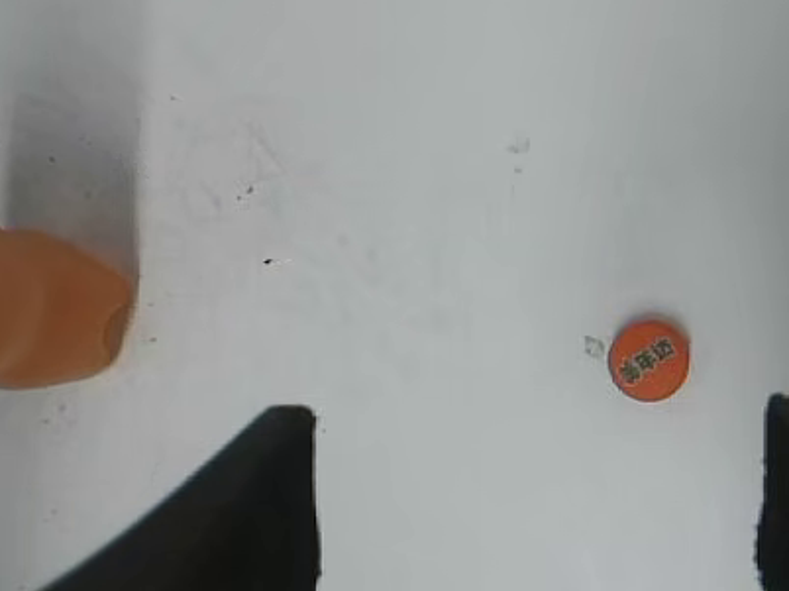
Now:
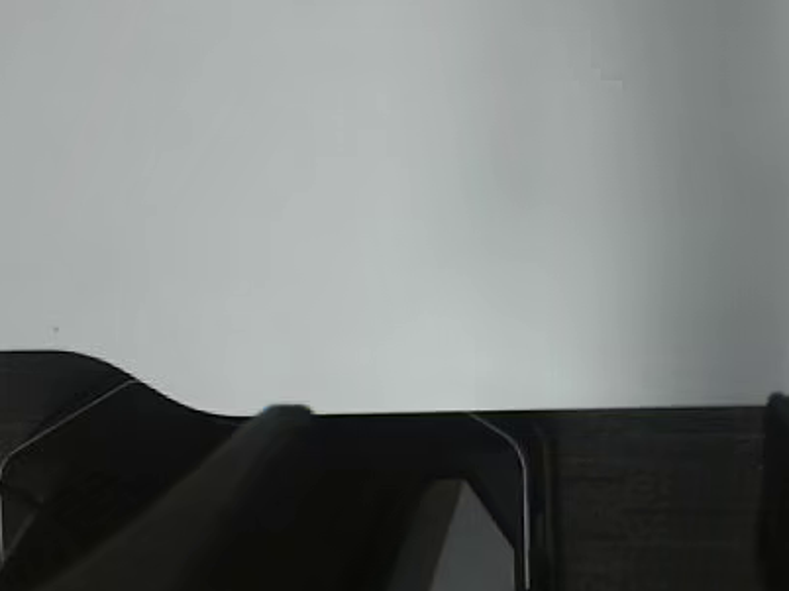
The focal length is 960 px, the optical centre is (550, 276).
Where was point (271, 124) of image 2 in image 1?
[477, 579]
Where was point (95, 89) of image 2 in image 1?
[330, 544]
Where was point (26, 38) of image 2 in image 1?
hidden
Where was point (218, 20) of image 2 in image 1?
[436, 486]
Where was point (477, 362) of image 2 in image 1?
out of view
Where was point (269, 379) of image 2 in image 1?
out of view
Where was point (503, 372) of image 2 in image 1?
out of view
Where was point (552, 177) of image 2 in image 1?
out of view
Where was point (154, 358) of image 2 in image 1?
out of view
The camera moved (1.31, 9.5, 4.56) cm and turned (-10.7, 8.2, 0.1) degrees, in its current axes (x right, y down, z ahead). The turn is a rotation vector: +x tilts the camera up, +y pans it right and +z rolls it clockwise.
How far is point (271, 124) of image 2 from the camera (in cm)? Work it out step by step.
Match in image 1: (477, 579)
Lens distortion: small
Without the rotation = (477, 579) rotated by (10.7, -8.2, -0.1) degrees = (342, 395)
Shift in y = 395 - 124 = 271 px
Pixels from centre = 395 - 276 = 119 px
Depth = (focal length × move down - pixels from centre × move ahead) / shift = (960 × 9.5 - 119 × 4.56) / 271 = (9120 - 542.64) / 271 = 8577.36 / 271 = 31.7 cm
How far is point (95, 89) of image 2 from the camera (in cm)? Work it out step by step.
Match in image 1: (330, 544)
Lens distortion: small
Without the rotation = (330, 544) rotated by (10.7, -8.2, -0.1) degrees = (190, 366)
Shift in y = 366 - 89 = 277 px
Pixels from centre = 366 - 276 = 90 px
Depth = (focal length × move down - pixels from centre × move ahead) / shift = (960 × 9.5 - 90 × 4.56) / 277 = (9120 - 410.4) / 277 = 8709.6 / 277 = 31.4 cm
